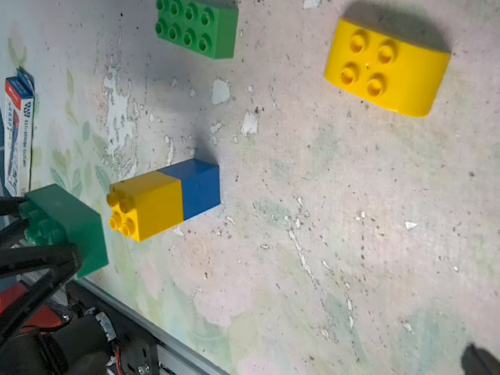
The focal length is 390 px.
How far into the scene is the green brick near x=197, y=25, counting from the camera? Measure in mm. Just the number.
272

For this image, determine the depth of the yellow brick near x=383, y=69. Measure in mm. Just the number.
197

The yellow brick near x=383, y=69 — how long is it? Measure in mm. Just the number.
57

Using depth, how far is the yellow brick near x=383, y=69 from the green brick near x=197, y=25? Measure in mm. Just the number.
138

